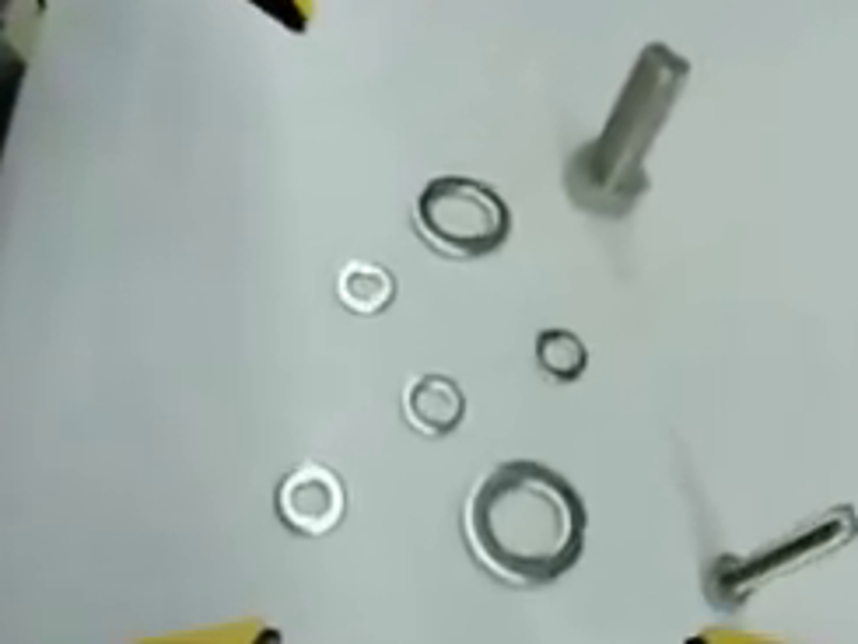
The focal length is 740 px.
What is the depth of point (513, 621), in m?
0.187
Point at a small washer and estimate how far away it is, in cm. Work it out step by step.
Position in the image: (450, 194)
Endpoints: (414, 217), (509, 217)
Size in the image = 509 − 414 = 95 px
Actual size ≈ 3.4 cm
Depth = focal length × actual size ÷ size in the image = 740 × 3.4 ÷ 95 = 26.5 cm
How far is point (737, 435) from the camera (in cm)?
23.4
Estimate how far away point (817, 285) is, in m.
0.283
